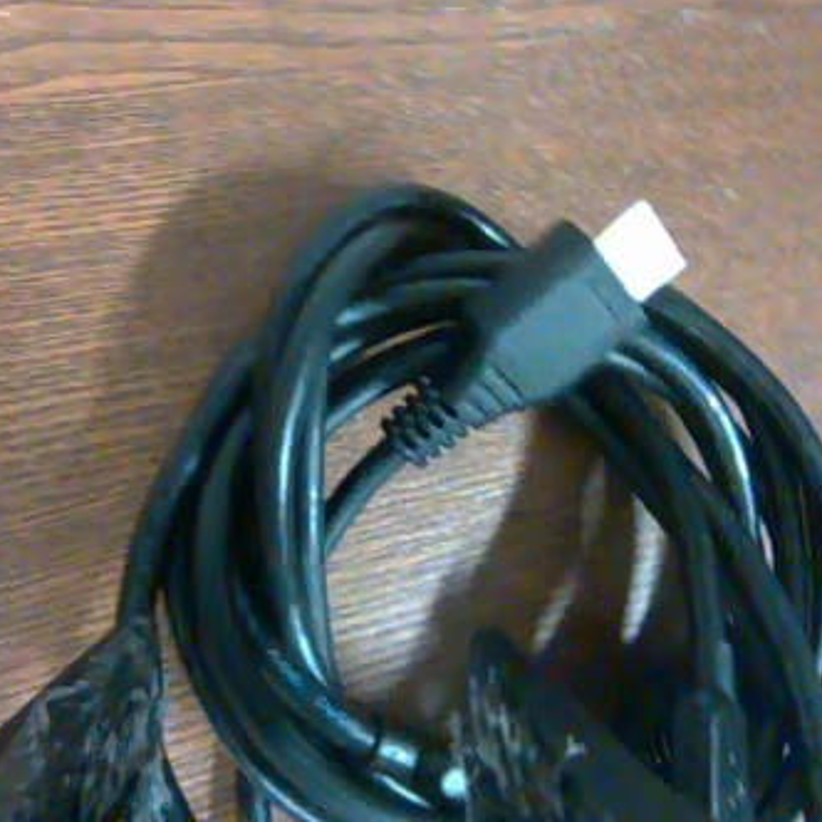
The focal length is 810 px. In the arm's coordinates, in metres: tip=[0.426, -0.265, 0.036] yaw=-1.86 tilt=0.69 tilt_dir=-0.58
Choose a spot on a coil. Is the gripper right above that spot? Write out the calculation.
Coil: at (276, 578)
Going straight down, the gripper lands at: (289, 643)
Offset right in the image ≈ -0.002 m
Offset up in the image ≈ 0.009 m
Image right, in the arm's axes = (cos(yaw), sin(yaw)) = (cos(-1.86), sin(-1.86)) = (-0.285, -0.958)
Image up, in the arm's axes = (-sin(yaw), cos(yaw)) = (0.958, -0.285)
Move = offset right × image right + offset up × image up = -0.002 × (-0.285, -0.958) + 0.009 × (0.958, -0.285) = (0.009, -0.001) m
Target = tip + move = (0.426, -0.265) + (0.009, -0.001) = (0.435, -0.266) m
Distance to move = √(0.009² + (-0.001)²) = 0.009 m
Lined up (within 0.02 m)? 0.009 < 0.02, so yes
